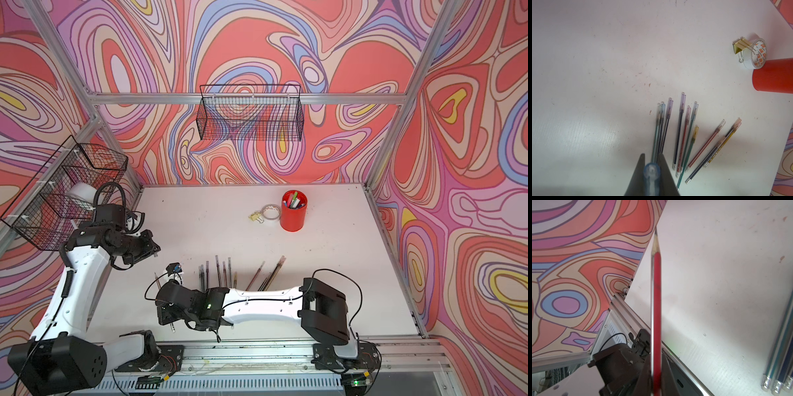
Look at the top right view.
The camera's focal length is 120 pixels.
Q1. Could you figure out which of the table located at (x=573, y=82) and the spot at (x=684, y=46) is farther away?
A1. the spot at (x=684, y=46)

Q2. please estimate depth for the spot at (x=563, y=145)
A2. 21.9 cm

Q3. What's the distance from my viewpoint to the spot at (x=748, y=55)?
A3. 40.9 cm

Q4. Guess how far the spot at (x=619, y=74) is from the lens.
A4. 24.8 cm

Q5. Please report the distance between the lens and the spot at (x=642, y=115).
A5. 28.7 cm

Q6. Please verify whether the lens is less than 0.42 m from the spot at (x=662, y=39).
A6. yes

